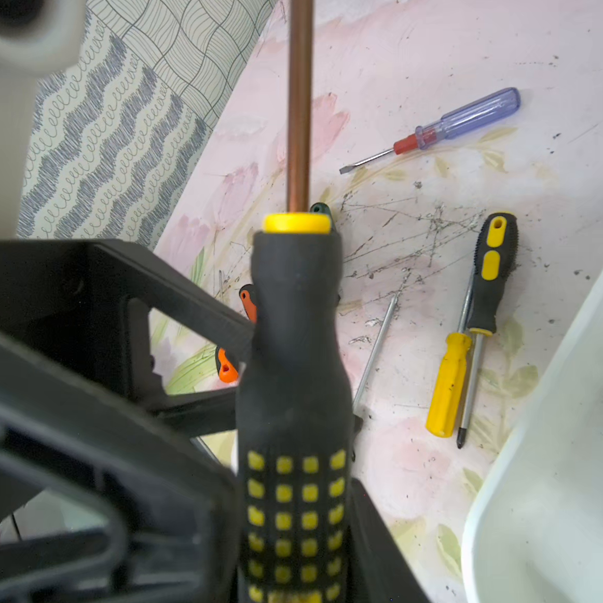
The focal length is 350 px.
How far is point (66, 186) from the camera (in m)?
0.548
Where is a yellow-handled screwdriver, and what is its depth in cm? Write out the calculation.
Position in the image: (450, 383)
Opposite edges: (437, 435), (471, 297)
Size in pixels = √((471 - 437)² + (435 - 297)²) = 142 px
True size ≈ 9.8 cm
Distance = focal length · true size / size in pixels = 350 · 9.8 / 142 = 24.2 cm
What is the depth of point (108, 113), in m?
0.558
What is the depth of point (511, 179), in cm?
28.0
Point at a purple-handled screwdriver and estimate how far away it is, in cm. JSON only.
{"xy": [468, 111], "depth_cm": 30.4}
